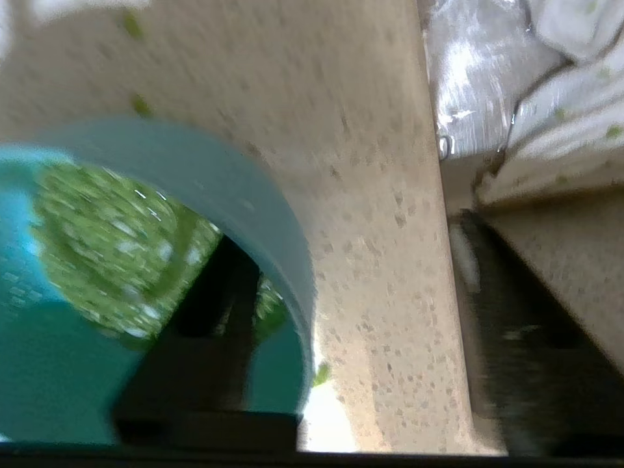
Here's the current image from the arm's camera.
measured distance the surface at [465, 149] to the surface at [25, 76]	27.9 cm
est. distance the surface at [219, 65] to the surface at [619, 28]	26.0 cm
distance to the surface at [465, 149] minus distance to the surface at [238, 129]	18.6 cm
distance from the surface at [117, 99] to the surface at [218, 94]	3.3 cm
